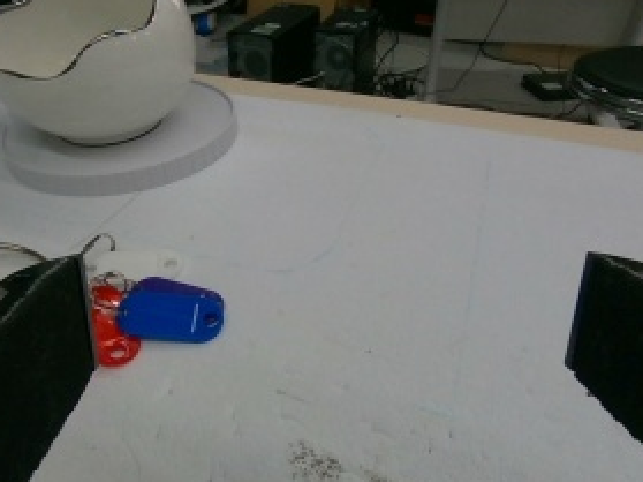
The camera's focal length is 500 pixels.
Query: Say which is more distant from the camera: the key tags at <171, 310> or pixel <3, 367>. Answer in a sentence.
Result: Of the two, the key tags at <171, 310> and pixel <3, 367>, the farther is the key tags at <171, 310>.
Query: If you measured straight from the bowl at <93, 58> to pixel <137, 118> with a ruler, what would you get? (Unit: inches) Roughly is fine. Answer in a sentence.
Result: Measured in 3D, the distance from the bowl at <93, 58> to pixel <137, 118> is 2 inches.
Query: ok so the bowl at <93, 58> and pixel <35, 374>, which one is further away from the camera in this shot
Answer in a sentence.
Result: Checking the bowl at <93, 58> against pixel <35, 374>, the farther from the camera turns out to be the bowl at <93, 58>.
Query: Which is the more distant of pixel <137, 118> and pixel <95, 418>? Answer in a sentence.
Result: In this photo, of pixel <137, 118> and pixel <95, 418>, the more distant one is pixel <137, 118>.
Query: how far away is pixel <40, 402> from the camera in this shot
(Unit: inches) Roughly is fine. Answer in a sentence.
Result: Pixel <40, 402> appears at a camera distance of 3 inches.
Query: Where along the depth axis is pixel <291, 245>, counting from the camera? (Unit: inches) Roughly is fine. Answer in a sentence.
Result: From the viewpoint of this photo, pixel <291, 245> is 11 inches away.
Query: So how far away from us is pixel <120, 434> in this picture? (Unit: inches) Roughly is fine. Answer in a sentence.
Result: The depth of pixel <120, 434> is 7 inches.
